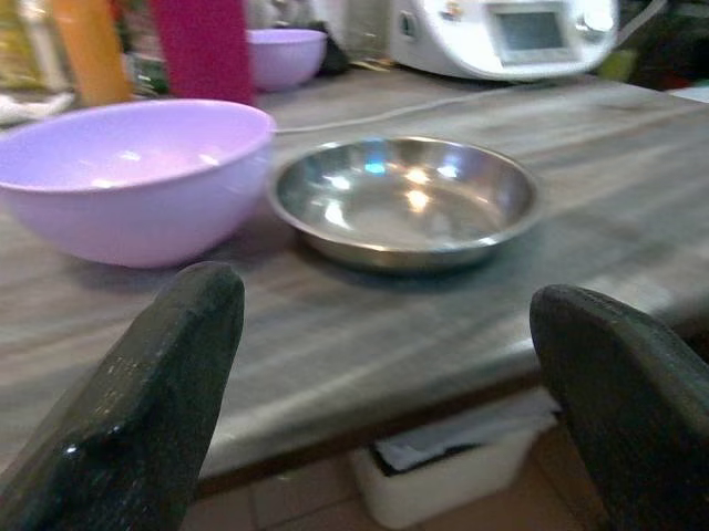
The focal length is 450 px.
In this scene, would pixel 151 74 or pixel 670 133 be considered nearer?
pixel 670 133

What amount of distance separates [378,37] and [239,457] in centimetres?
71.2

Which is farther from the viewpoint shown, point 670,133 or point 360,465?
point 360,465

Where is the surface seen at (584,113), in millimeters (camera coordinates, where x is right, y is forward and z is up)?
(237, 478, 159)

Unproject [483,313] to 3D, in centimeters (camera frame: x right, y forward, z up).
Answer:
(5.9, 21.5, -2.4)

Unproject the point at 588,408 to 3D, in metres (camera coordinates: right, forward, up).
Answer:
(0.041, 0.080, -0.026)

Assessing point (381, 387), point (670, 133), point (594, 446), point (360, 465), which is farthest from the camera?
point (360, 465)

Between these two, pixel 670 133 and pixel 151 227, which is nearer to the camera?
pixel 151 227

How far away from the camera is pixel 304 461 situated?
174 millimetres

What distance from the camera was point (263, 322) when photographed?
0.210m

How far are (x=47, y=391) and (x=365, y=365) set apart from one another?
12.6cm

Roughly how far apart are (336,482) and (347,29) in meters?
0.794

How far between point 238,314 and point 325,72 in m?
0.623

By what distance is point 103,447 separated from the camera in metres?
0.053

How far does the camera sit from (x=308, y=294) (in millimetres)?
227

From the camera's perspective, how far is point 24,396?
17.5cm

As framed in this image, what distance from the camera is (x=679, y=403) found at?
0.061 m

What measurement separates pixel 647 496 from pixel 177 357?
0.234 ft

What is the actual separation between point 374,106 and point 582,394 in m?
0.466

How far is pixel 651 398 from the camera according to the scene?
0.212 feet

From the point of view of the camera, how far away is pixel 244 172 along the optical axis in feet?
0.685

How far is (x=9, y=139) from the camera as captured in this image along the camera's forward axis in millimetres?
225

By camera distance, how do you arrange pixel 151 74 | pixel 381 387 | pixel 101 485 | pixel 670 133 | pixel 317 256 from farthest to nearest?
pixel 151 74 > pixel 670 133 > pixel 317 256 > pixel 381 387 > pixel 101 485
